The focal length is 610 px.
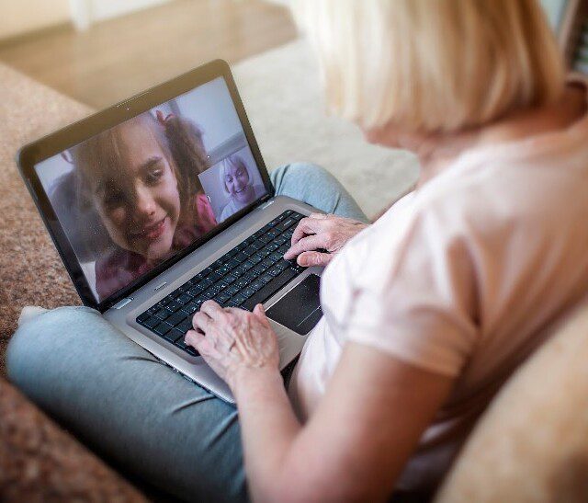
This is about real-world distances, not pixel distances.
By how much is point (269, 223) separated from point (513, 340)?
26.0 inches

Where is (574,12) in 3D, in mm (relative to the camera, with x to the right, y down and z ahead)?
(1175, -1000, 2547)

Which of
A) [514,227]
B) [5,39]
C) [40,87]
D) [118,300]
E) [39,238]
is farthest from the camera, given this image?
[5,39]

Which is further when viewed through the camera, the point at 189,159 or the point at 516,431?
the point at 189,159

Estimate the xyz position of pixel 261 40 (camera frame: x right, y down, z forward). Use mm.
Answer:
(-170, -1098, 3176)

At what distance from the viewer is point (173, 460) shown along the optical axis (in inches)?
31.4

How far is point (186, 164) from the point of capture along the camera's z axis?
1.11 metres

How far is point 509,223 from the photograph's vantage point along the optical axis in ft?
1.79

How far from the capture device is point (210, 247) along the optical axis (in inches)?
45.2

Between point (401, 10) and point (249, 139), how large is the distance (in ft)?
2.15

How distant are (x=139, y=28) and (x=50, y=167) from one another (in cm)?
275

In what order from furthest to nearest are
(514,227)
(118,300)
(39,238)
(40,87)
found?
(40,87) → (39,238) → (118,300) → (514,227)

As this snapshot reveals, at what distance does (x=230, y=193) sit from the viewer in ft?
3.89

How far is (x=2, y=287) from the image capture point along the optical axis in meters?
1.41

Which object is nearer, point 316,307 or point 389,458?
point 389,458

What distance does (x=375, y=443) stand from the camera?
0.56 m

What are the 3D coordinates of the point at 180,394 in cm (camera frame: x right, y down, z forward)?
(-16, 20, 84)

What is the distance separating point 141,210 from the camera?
1050mm

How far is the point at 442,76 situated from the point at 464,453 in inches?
14.5

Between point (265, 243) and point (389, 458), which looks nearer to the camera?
point (389, 458)

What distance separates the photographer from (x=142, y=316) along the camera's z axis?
39.7 inches

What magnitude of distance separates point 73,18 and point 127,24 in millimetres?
283

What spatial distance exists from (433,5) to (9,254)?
1.29 m
